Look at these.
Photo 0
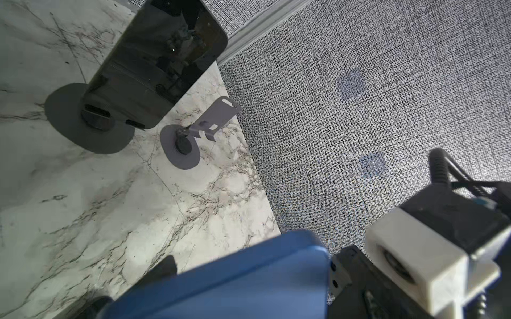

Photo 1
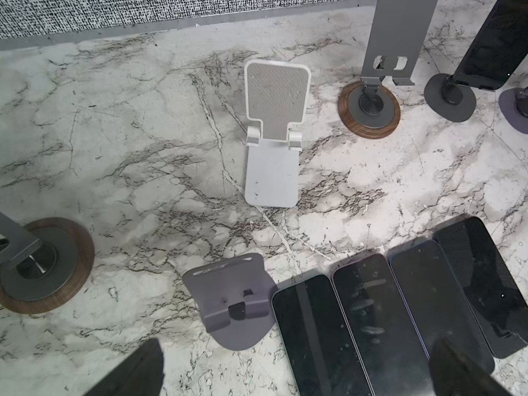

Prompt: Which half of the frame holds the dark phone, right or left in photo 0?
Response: left

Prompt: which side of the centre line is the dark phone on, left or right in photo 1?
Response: right

